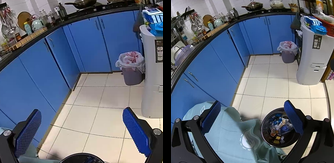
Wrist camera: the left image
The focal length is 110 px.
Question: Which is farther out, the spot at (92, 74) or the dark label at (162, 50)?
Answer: The spot at (92, 74).

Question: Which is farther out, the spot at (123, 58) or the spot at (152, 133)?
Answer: The spot at (123, 58).

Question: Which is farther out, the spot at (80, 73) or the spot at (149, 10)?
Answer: The spot at (80, 73).

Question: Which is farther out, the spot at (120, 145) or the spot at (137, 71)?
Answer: The spot at (137, 71).

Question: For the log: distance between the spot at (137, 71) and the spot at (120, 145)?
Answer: 691 mm.

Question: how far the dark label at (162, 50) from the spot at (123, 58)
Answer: 645 mm.

